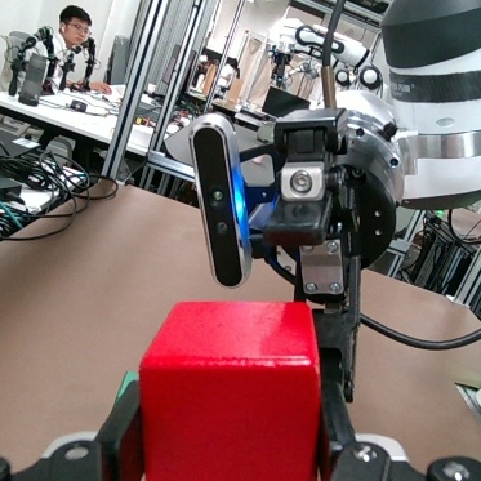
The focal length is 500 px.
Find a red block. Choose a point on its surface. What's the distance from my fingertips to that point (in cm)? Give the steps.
Where the fingertips would meet: at (233, 408), depth ≈ 16.4 cm
Red block: at (230, 375), depth ≈ 12.9 cm
Ahead = object depth - fingertip depth = 12.9 - 16.4 = -3.5 cm
Right of the fingertips ≈ 0.1 cm
Down from the fingertips ≈ -2.2 cm
Straight-line distance = sqrt(ahead^2 + right^2 + down^2) = sqrt((-3.5)^2 + 0.1^2 + (-2.2)^2) = 4.1 cm
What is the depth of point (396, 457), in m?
0.120
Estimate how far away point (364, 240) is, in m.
0.325
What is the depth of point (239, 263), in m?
0.265
